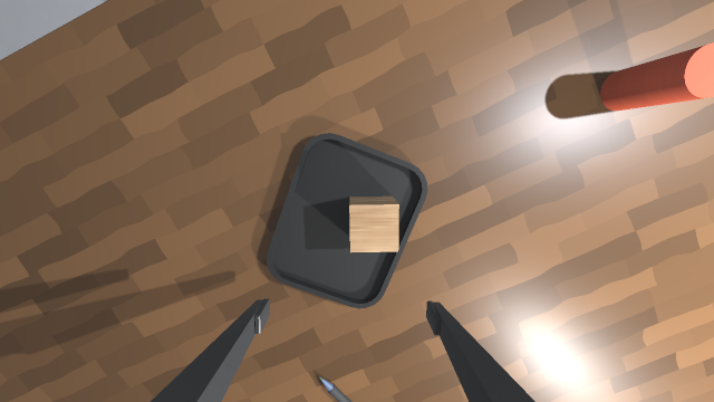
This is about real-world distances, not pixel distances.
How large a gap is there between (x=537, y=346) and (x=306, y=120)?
0.305 m

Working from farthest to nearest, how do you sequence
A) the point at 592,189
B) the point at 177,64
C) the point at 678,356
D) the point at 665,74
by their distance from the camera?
the point at 678,356
the point at 592,189
the point at 177,64
the point at 665,74

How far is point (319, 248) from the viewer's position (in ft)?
0.811

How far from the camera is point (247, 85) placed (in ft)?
0.736

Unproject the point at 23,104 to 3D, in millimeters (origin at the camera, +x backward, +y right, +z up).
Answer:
(-225, -269, 78)

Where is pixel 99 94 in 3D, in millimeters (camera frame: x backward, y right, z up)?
(-224, -208, 86)

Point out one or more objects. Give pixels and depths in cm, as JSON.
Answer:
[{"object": "cylinder", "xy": [662, 80], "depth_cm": 18.3}, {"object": "cube", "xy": [374, 223], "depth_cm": 20.6}, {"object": "tray", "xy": [324, 220], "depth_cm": 24.3}]

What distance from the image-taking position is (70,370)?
0.885 feet

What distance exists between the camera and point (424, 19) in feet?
0.712

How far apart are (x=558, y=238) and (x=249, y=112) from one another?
0.958 feet

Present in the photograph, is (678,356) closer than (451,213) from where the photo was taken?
No

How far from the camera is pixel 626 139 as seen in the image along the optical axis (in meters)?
0.236

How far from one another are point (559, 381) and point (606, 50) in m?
0.307

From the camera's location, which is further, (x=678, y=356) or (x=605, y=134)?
(x=678, y=356)

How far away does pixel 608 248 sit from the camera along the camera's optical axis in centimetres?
25.4

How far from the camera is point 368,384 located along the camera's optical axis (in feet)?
0.909

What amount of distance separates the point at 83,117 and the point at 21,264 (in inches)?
5.83

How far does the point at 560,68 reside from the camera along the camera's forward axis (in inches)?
8.86
